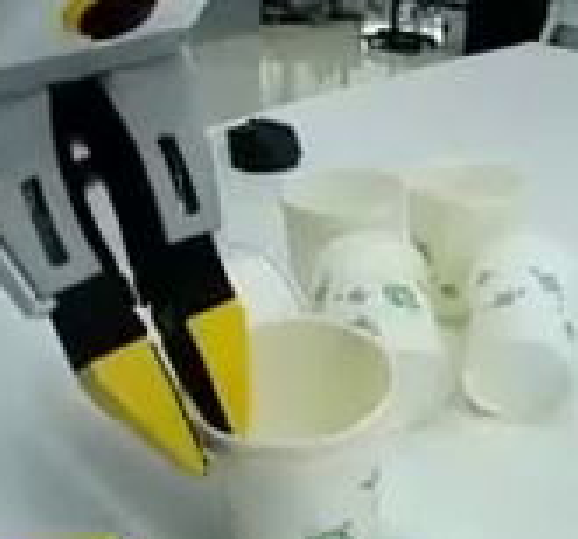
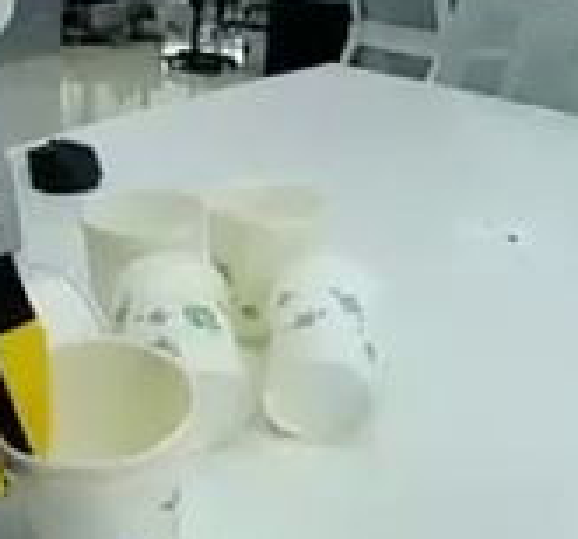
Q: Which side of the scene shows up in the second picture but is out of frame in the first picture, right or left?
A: Right
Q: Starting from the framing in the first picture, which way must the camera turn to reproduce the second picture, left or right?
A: Right
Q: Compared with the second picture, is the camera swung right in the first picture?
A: No
